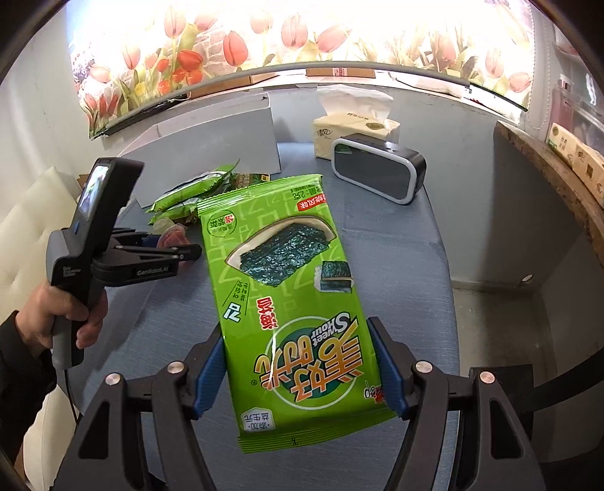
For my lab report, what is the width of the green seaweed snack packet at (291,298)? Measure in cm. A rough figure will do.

roughly 6 centimeters

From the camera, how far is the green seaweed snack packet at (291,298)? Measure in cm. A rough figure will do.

That's 11 centimeters.

